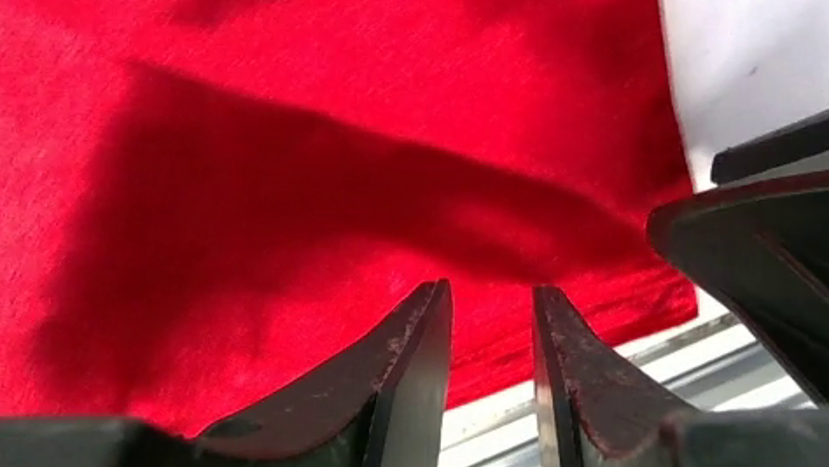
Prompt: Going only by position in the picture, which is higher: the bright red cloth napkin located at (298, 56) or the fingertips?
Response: the bright red cloth napkin located at (298, 56)

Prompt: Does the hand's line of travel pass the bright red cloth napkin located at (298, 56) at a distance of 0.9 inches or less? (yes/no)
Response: no

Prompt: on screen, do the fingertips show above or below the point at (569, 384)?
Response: above

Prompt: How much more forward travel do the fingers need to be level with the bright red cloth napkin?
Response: about 2.0 inches

